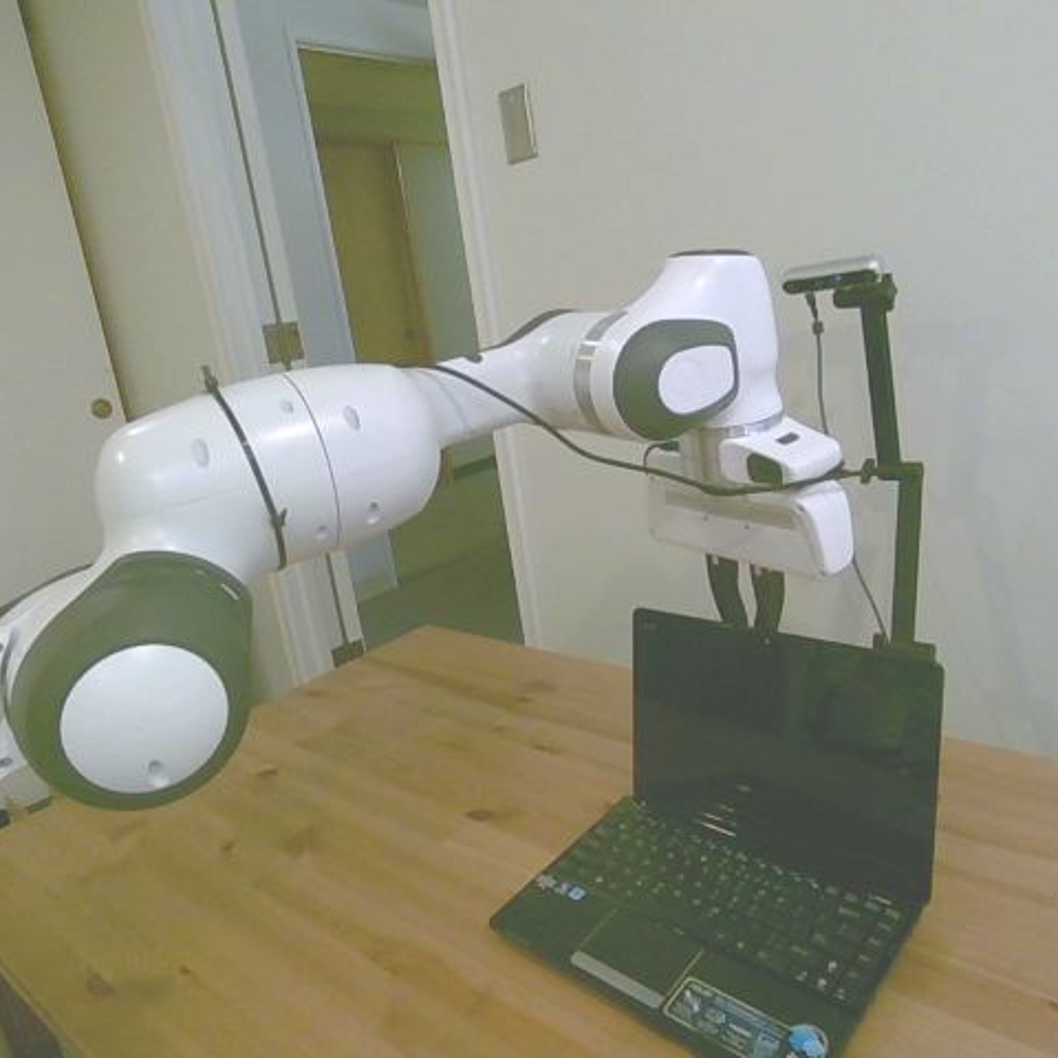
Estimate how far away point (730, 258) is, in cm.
63.2
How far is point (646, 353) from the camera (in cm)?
59.1
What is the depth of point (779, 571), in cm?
72.2
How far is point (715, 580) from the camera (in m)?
0.778
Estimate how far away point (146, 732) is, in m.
0.384
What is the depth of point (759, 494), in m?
0.678
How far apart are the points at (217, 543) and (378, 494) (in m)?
0.088
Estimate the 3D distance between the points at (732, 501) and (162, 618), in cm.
46.1
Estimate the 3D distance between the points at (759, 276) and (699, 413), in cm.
12.0
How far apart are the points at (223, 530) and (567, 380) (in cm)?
28.3
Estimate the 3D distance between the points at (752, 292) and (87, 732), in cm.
50.8
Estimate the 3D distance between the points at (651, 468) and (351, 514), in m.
0.358
